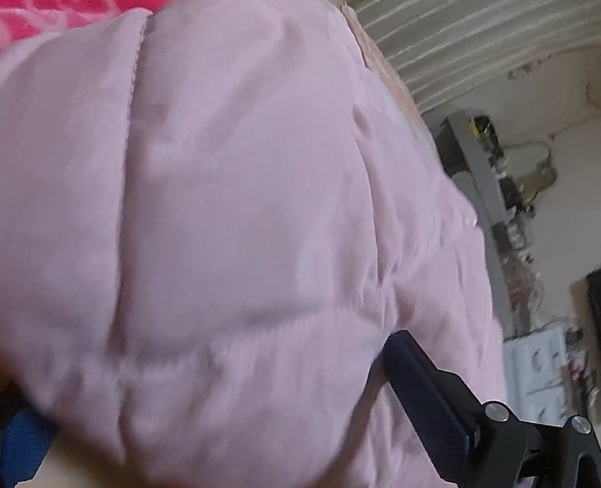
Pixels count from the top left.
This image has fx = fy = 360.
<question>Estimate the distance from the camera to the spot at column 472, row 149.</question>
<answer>~2.20 m</answer>
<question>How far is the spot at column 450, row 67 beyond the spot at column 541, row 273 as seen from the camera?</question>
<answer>~0.41 m</answer>
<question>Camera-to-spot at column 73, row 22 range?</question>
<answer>~0.13 m</answer>
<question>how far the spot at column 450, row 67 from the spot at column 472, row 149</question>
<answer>~0.60 m</answer>
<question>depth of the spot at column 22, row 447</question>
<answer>~0.05 m</answer>
